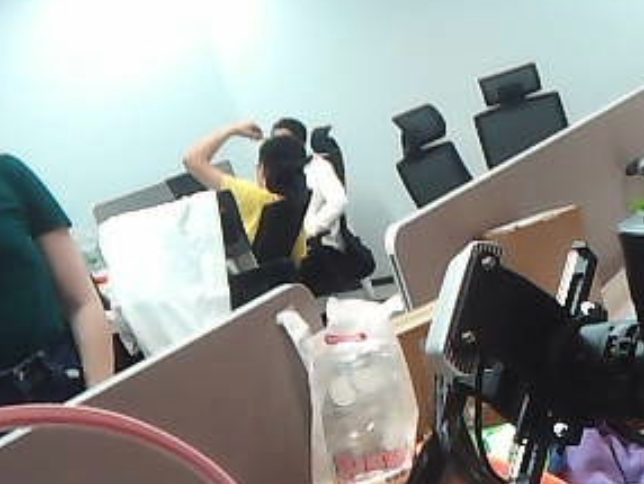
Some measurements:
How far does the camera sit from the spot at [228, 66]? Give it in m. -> It's 5.90 m away.
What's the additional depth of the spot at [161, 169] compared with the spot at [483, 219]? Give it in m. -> Depth difference is 4.18 m.
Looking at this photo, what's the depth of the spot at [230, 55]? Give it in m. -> Looks like 5.87 m.
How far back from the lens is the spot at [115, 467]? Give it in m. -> It's roughly 0.97 m from the lens.
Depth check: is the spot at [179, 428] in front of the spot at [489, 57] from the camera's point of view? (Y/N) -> Y
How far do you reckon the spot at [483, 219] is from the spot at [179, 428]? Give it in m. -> Somewhere around 0.69 m.
